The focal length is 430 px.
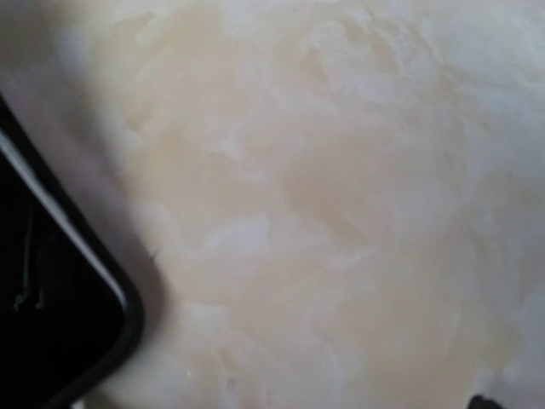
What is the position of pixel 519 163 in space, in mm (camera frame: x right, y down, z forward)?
(76, -13, 120)

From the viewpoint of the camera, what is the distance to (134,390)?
0.098 meters

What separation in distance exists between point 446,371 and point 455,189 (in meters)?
0.049

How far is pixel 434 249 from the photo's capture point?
112 millimetres

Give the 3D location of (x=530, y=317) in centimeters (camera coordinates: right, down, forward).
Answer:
(7.3, 3.2, 10.9)

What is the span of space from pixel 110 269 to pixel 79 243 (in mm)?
11

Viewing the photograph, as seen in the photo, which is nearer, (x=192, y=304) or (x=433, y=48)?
(x=192, y=304)

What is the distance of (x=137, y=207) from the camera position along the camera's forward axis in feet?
0.358

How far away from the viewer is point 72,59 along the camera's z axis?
118mm

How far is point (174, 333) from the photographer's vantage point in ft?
0.336

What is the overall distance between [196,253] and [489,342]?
3.20 inches

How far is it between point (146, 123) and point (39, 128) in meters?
0.031

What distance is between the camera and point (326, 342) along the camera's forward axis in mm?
104

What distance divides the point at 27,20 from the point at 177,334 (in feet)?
0.349

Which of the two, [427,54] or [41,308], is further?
[427,54]

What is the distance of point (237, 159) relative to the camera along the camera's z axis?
11.4cm

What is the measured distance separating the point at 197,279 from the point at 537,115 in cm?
11.5

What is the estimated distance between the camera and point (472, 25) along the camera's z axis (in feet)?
0.430

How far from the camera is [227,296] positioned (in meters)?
0.105

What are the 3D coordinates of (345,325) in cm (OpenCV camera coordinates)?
(1.9, 3.0, 10.5)
